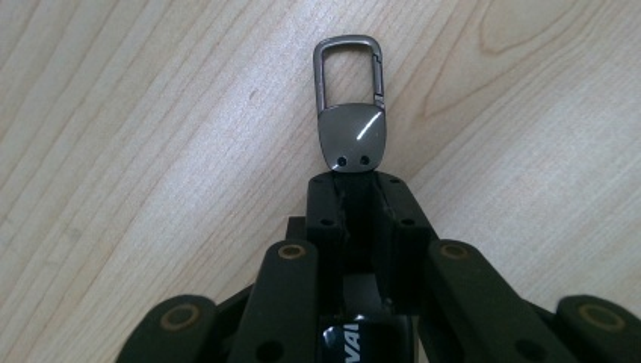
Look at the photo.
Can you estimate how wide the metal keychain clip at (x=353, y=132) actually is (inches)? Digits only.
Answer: 0.8
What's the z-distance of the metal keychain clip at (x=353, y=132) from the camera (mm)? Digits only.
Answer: 88
